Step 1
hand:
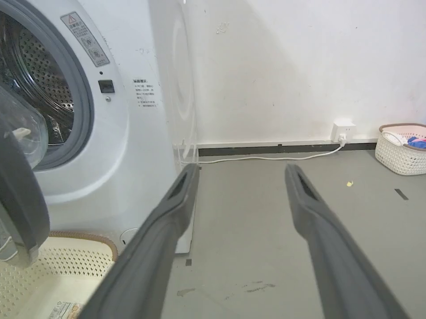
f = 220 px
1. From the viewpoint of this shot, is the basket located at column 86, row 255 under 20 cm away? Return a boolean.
false
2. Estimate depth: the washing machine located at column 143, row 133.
roughly 41.2 cm
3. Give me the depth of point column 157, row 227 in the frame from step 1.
roughly 7.7 cm
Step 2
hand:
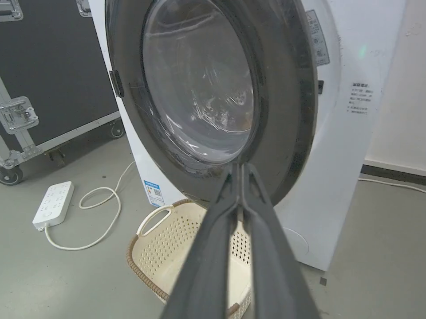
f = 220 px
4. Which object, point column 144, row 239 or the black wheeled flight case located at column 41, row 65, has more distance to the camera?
the black wheeled flight case located at column 41, row 65
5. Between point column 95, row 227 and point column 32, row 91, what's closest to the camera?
point column 95, row 227
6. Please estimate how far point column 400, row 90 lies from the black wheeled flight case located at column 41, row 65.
roughly 141.0 cm
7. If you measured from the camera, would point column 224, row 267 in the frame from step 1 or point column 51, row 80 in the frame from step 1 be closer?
point column 224, row 267 in the frame from step 1
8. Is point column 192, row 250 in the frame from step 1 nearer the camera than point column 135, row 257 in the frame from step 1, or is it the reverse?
point column 135, row 257 in the frame from step 1
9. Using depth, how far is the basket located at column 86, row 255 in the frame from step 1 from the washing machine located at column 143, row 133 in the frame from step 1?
roughly 36.9 cm
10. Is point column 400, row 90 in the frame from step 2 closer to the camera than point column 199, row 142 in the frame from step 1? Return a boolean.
true
